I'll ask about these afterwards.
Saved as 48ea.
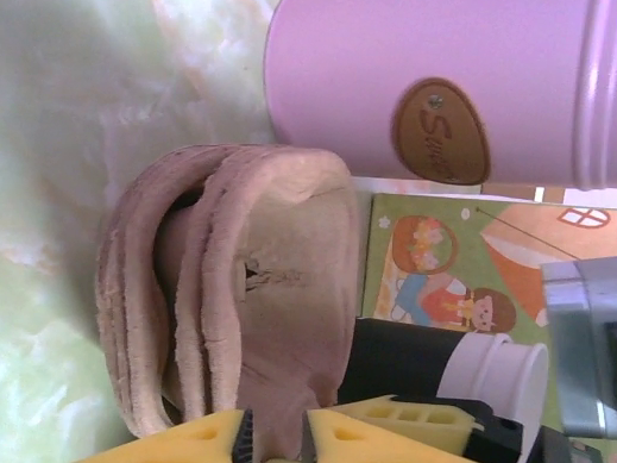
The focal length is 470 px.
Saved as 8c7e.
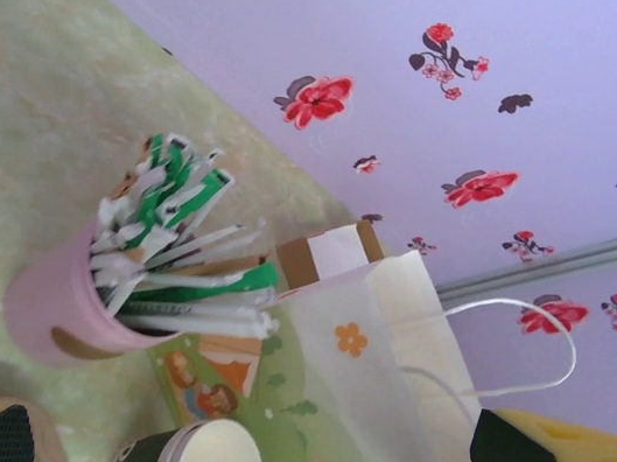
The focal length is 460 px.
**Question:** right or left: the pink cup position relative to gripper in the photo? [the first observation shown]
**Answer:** Right.

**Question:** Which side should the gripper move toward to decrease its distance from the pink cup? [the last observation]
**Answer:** Left.

